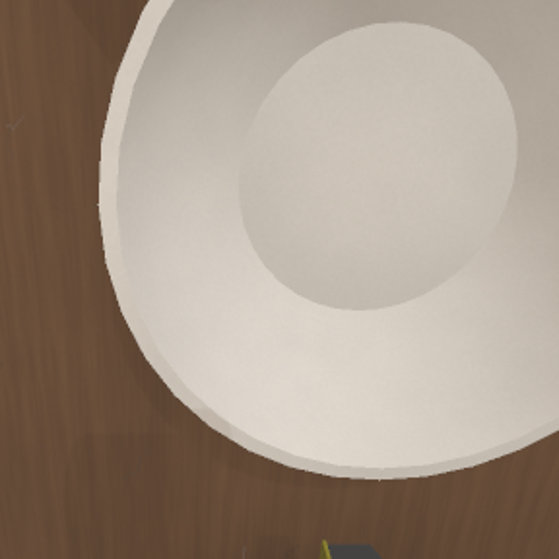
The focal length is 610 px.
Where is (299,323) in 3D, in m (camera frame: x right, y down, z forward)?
(0.004, 0.011, 0.146)

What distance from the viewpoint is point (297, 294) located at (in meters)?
0.147

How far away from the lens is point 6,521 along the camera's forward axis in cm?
15.8

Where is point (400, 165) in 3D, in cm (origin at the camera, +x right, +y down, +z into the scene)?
(2.5, -2.4, 14.2)

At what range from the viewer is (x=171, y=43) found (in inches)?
4.10

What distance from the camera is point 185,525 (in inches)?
6.62

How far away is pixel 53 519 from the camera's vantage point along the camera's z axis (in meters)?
0.160

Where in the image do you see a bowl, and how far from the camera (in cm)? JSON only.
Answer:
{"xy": [427, 136], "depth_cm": 14.1}

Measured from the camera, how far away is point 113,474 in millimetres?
159

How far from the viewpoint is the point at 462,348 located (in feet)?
0.485

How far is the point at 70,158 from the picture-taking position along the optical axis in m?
0.132

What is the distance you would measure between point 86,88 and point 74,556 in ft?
0.420
